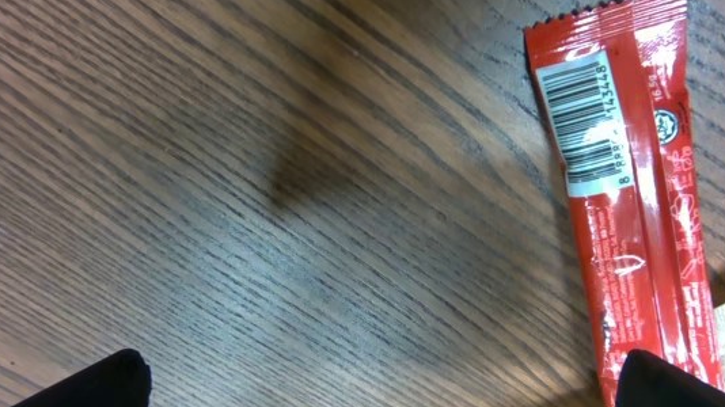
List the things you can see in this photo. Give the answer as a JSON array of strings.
["red packet with a barcode", "wood-grain surface", "two black gripper fingertips", "pale object partly in view at the right edge"]
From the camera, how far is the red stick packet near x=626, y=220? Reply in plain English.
10.7 cm.
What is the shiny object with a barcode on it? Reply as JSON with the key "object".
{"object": "red stick packet"}
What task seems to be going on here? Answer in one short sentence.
The gripper seems to be getting ready to pick something up from the wooden surface.
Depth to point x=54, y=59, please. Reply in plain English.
It's about 12.0 cm away.
